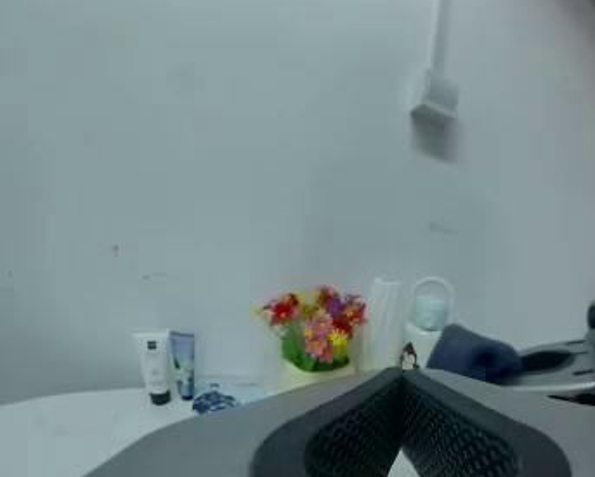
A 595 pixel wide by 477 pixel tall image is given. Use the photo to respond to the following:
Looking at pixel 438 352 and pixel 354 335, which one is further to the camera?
pixel 354 335

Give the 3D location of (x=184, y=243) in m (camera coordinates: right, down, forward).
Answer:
(-0.184, 0.008, 0.443)

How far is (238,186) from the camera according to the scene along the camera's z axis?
0.444 meters

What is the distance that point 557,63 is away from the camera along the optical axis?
1.590 feet

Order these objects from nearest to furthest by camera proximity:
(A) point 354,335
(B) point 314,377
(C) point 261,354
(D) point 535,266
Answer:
(B) point 314,377
(A) point 354,335
(C) point 261,354
(D) point 535,266

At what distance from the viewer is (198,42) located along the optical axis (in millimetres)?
412

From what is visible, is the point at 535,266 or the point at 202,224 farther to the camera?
the point at 535,266

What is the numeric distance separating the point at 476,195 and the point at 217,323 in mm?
588

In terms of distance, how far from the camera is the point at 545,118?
0.495m

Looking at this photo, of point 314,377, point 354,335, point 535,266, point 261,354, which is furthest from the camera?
point 535,266

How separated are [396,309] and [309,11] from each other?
57.2 cm

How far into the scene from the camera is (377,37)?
1.434 ft

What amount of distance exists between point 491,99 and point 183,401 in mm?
884

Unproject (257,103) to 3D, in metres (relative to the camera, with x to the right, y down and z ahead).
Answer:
(-0.077, -0.225, 0.434)

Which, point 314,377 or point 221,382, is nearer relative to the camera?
point 314,377

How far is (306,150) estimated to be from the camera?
17.68 inches

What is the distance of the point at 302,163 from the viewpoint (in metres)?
0.450

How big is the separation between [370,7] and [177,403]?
794 mm

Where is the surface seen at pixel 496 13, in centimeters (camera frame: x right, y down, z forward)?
(49.0, -65.7, 44.9)

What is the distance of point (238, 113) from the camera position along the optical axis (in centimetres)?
43.3

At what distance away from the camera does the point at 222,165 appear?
43.9 cm

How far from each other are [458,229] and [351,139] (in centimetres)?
30.4

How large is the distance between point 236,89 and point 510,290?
775 mm
